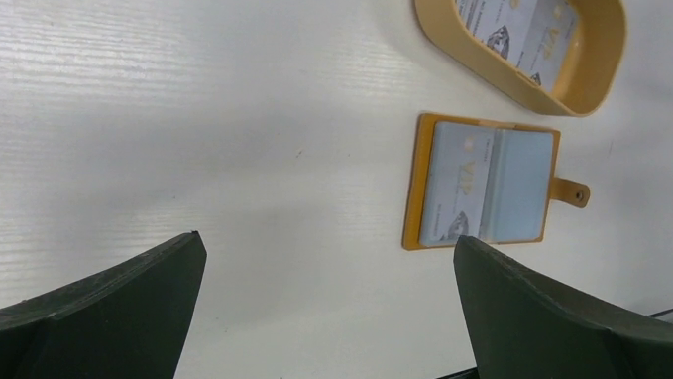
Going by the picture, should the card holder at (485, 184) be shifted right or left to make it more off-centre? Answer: Right.
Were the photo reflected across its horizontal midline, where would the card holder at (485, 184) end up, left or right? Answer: Right.
